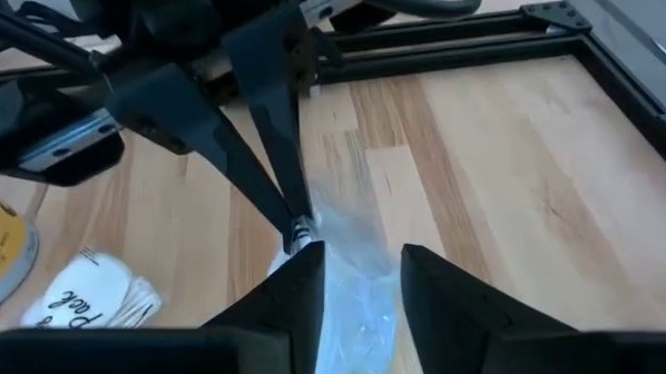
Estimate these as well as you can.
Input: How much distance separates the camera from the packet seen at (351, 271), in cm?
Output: 28 centimetres.
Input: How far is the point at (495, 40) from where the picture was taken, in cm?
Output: 43 centimetres.
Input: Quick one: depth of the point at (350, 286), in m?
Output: 0.27 metres.
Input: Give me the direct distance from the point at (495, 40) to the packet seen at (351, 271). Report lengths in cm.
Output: 33 centimetres.
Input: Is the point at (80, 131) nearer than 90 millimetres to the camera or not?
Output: No.
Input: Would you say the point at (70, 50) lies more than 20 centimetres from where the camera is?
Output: Yes.
